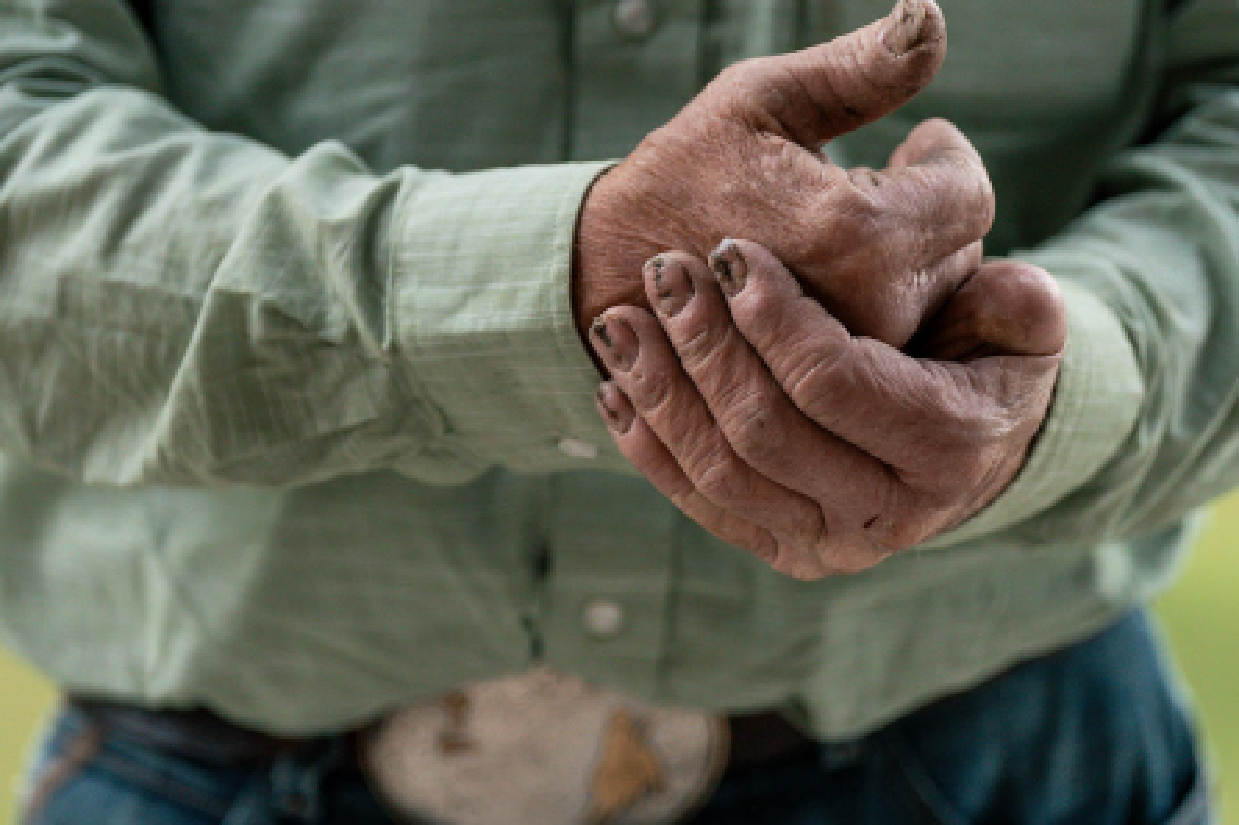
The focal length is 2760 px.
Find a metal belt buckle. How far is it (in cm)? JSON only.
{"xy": [543, 770], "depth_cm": 84.7}
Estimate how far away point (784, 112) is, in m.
0.689
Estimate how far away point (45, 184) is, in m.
0.754
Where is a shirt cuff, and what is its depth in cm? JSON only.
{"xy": [498, 318], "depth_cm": 72.0}
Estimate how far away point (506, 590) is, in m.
0.815
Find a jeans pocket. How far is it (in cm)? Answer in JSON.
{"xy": [1059, 770], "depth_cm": 88.9}
